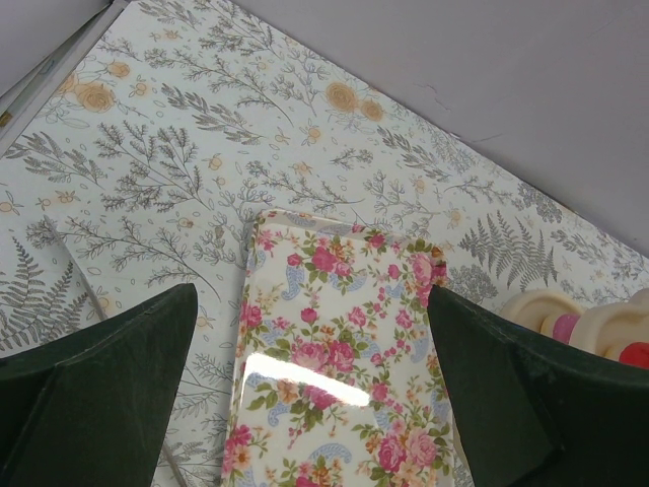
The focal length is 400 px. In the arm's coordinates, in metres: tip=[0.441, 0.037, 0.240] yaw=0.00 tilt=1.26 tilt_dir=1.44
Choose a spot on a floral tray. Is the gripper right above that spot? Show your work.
Floral tray: at (339, 376)
Going straight down, the gripper lands at: (218, 351)
Offset right in the picture ≈ 0.110 m
Offset up in the picture ≈ -0.018 m
Picture right, in the arm's axes = (cos(yaw), sin(yaw)) = (cos(0.00), sin(0.00)) = (1.000, 0.000)
Picture up, in the arm's axes = (-sin(yaw), cos(yaw)) = (0.000, 1.000)
Move = offset right · picture right + offset up · picture up = 0.110 · (1.000, 0.000) + (-0.018) · (0.000, 1.000) = (0.110, -0.018) m
New position = tip + move = (0.441, 0.037) + (0.110, -0.018) = (0.551, 0.019) m
Distance to move = √(0.110² + (-0.018)²) = 0.111 m
Lined up (within 0.02 m)? 0.111 ≥ 0.02, so no
